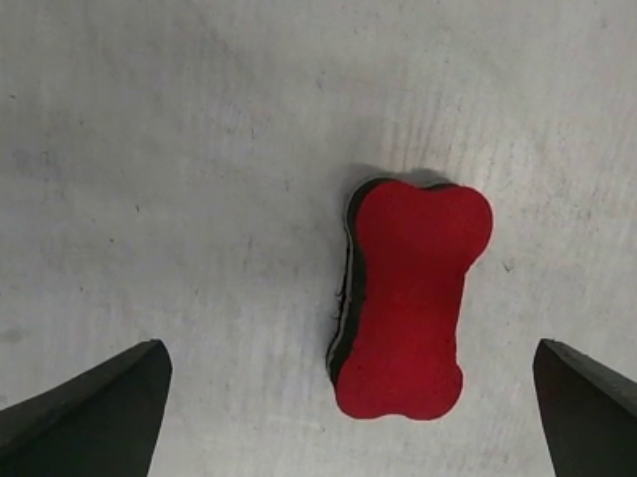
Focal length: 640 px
> Checking: how far is pixel (x=587, y=373) from my camera right now? (in cm) Format: JSON
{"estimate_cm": 11.5}
> Where in the image can you see a small red bow-shaped eraser? Format: JSON
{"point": [405, 300]}
> Along the viewing direction, how far away is pixel (x=399, y=23)? (in cm) Format: JSON
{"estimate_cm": 17.3}
